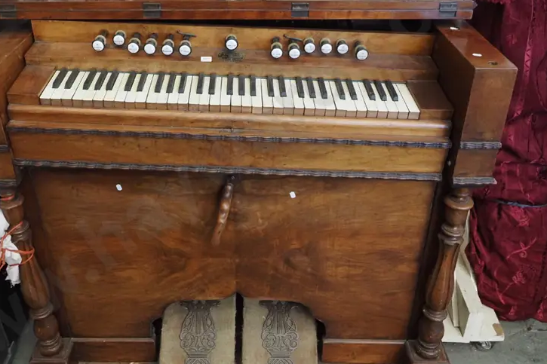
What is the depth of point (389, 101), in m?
1.248
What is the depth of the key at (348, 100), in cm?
125.0
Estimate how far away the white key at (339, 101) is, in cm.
125.0
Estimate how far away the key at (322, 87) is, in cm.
126.1
